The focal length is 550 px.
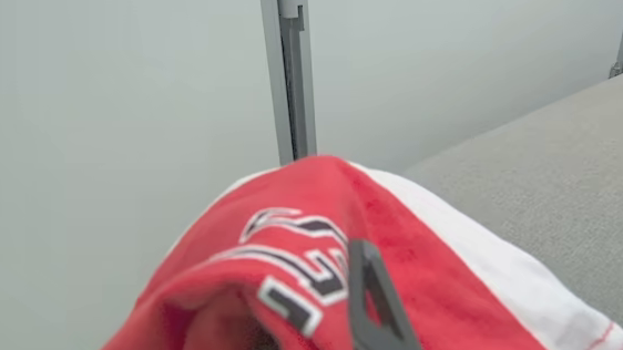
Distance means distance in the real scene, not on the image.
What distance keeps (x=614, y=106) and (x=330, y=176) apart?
2.368 feet

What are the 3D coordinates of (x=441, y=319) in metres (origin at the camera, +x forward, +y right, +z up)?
(0.103, 0.025, -0.028)

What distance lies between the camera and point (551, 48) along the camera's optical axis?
1.225 m

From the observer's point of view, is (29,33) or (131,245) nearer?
(29,33)

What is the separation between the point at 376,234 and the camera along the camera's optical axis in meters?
0.111

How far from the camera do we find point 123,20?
0.626 metres

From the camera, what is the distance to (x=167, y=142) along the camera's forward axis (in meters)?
0.700

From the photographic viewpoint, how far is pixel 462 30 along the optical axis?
1.007 m

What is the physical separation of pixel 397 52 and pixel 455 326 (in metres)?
0.854

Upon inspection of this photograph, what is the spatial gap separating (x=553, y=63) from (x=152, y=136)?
3.198 feet

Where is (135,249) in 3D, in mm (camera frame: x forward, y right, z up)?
(714, -226, -97)

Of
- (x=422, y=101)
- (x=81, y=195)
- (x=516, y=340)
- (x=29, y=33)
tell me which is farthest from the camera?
(x=422, y=101)

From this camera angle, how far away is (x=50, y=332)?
26.38 inches

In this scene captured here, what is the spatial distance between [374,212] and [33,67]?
566 mm

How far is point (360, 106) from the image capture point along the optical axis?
0.902 m

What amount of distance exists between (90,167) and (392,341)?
0.630 meters

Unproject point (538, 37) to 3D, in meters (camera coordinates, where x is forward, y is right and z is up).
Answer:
(1.178, 0.496, 0.303)

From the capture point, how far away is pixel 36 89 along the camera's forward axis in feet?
1.929

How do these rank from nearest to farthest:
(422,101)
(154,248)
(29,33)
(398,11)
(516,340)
(516,340)
(29,33)
(154,248)
(398,11)
(422,101)

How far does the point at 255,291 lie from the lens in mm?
75

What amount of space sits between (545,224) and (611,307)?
0.105 metres

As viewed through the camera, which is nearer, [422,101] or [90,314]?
[90,314]

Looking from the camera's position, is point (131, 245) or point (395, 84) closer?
point (131, 245)
